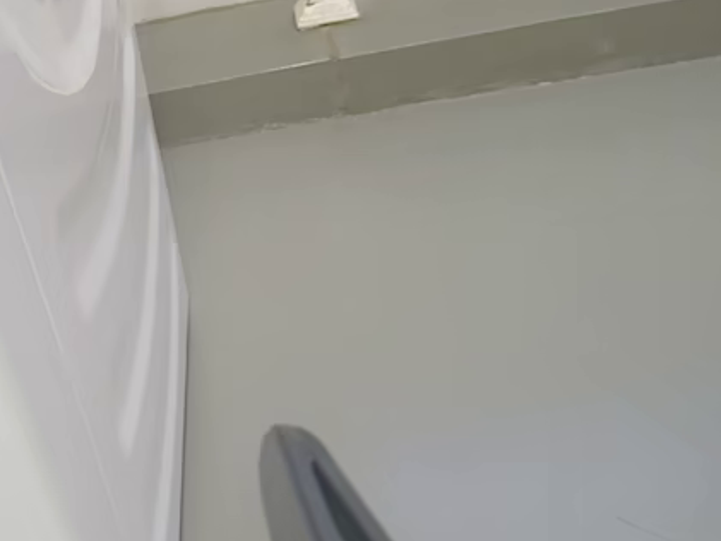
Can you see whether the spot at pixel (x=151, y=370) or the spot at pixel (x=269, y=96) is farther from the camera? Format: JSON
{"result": "spot at pixel (x=269, y=96)"}
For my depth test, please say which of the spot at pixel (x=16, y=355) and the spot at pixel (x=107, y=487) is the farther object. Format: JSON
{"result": "spot at pixel (x=107, y=487)"}
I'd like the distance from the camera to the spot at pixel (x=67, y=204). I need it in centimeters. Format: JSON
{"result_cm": 33.7}
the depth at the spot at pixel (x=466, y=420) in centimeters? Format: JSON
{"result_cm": 63.7}
